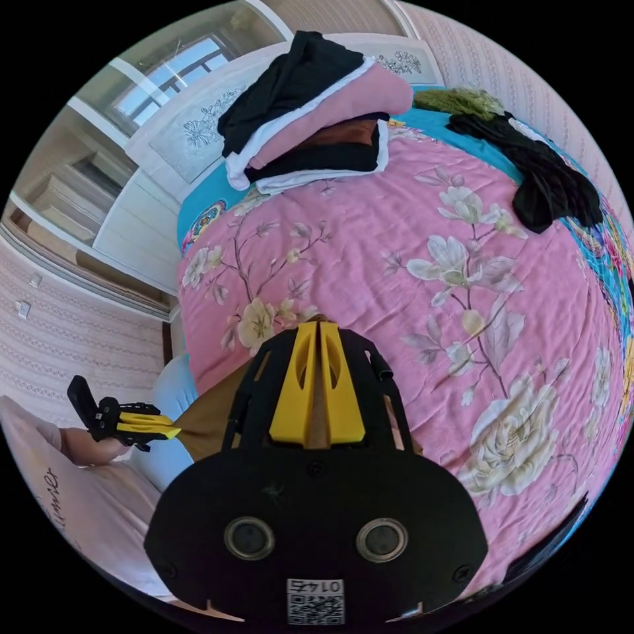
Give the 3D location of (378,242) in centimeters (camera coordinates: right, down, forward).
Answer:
(7.7, -10.7, 22.0)

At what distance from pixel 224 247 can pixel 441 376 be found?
410mm

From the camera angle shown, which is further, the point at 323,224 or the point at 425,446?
the point at 323,224

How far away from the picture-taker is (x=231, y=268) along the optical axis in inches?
11.83

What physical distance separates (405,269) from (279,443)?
0.216 m

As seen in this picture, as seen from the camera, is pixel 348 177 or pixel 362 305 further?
pixel 348 177

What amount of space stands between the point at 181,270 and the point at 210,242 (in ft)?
0.415

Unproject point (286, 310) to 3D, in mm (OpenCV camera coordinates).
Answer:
(-42, -19, 235)

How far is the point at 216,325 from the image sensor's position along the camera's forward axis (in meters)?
0.283

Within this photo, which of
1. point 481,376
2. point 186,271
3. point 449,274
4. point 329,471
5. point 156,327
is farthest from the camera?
point 156,327

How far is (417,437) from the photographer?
15.8 centimetres

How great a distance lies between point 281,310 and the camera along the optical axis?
0.781 ft

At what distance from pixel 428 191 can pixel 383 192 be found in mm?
72

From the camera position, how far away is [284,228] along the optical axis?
28.1 cm

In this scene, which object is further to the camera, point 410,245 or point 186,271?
point 186,271

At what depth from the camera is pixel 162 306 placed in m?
1.204

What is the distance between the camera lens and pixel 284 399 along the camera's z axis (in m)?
0.070

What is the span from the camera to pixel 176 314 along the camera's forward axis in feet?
3.950

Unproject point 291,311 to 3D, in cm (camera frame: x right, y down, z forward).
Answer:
(-3.5, -1.7, 23.3)

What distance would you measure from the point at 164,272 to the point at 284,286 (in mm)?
1204

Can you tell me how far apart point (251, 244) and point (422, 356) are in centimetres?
31.4

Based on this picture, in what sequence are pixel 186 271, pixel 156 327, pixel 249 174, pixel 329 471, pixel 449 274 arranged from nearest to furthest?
pixel 329 471
pixel 449 274
pixel 249 174
pixel 186 271
pixel 156 327

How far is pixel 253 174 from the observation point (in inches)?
9.62
